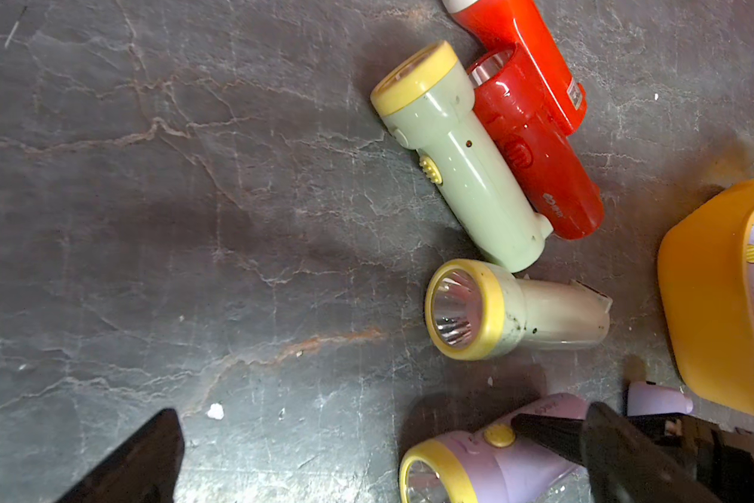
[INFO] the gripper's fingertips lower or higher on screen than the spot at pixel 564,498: higher
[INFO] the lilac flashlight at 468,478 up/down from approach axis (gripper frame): down 90 mm
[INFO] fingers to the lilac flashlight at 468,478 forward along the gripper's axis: 41 mm
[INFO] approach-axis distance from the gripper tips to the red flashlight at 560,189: 154 mm
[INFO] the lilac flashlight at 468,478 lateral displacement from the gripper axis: right 37 mm
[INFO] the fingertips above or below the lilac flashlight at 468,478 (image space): above
